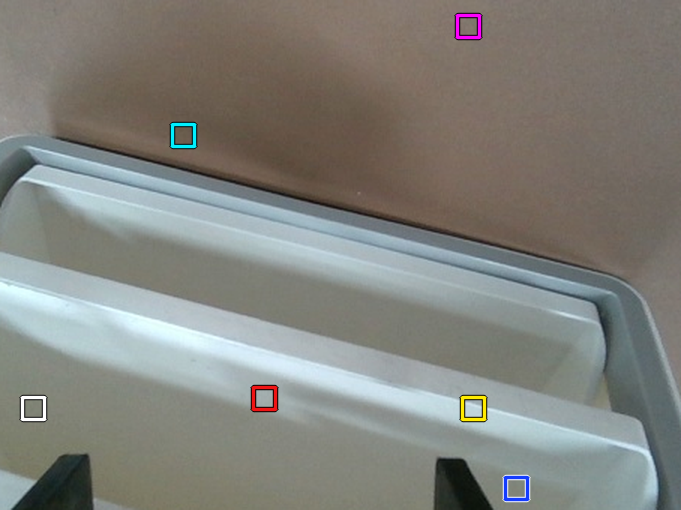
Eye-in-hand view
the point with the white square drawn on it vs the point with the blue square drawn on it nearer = point with the blue square drawn on it
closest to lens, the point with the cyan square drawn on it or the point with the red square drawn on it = point with the red square drawn on it
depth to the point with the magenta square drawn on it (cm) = 20.0
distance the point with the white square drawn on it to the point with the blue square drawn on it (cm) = 18.8
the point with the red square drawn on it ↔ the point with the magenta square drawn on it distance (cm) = 14.3
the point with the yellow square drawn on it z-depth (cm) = 17.8
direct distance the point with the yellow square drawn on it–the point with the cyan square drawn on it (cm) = 16.2
